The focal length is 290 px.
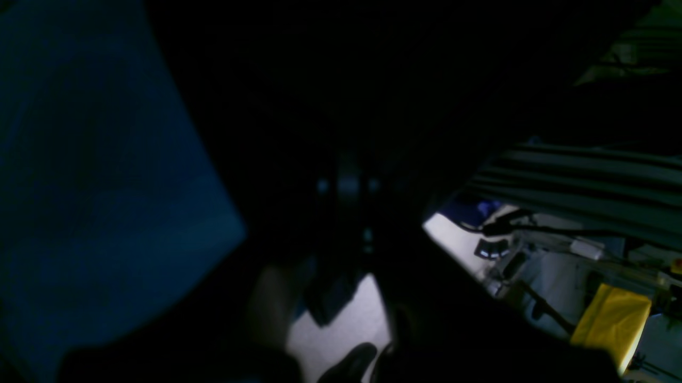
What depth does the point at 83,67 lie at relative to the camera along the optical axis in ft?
0.32

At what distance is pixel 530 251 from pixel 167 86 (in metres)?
2.49

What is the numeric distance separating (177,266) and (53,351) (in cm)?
5.4

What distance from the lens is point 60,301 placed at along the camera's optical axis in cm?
11.2

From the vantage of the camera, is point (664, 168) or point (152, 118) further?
point (664, 168)

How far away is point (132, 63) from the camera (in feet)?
0.35

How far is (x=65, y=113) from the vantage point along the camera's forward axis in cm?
9.9

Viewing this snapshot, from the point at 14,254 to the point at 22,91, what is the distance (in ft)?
0.19

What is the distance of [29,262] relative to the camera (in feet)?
0.34

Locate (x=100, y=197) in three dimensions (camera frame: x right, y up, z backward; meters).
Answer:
(-0.095, -0.001, -0.111)

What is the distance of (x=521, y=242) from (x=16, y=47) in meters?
2.40

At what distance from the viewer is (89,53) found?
0.10 meters

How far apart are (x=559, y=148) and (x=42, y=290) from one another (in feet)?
1.36

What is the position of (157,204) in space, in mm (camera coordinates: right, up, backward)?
(-80, -4, -122)

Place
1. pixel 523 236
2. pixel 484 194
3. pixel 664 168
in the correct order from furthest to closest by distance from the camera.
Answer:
1. pixel 523 236
2. pixel 484 194
3. pixel 664 168

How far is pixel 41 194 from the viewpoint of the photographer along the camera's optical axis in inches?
3.97

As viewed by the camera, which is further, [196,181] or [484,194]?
[484,194]

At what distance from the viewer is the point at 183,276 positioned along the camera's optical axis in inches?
5.30

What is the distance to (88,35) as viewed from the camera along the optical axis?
97 millimetres

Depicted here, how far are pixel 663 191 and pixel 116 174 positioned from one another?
1.231ft

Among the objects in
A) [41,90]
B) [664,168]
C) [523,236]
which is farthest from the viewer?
[523,236]

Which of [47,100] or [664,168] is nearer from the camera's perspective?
[47,100]

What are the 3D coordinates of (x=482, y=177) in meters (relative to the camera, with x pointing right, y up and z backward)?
(0.170, 0.021, -0.363)
